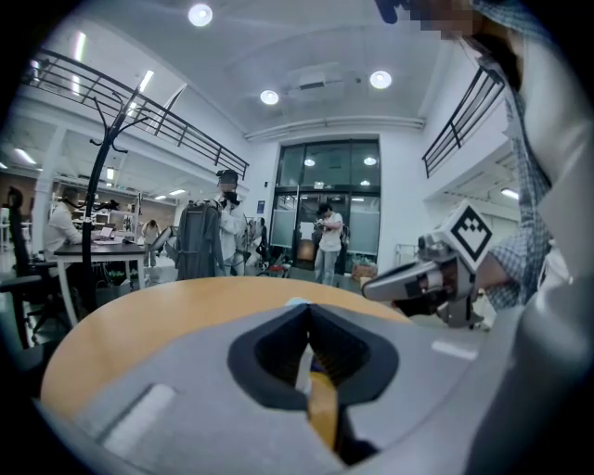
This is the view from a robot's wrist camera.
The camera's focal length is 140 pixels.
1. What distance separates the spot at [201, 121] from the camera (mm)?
2636 mm
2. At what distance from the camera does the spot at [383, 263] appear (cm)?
310.4 cm
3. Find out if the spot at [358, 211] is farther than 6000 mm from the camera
no
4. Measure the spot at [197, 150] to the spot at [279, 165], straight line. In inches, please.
99.7 in
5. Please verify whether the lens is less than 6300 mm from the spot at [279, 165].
yes
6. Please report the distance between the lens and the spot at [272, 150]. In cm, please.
420.5 cm
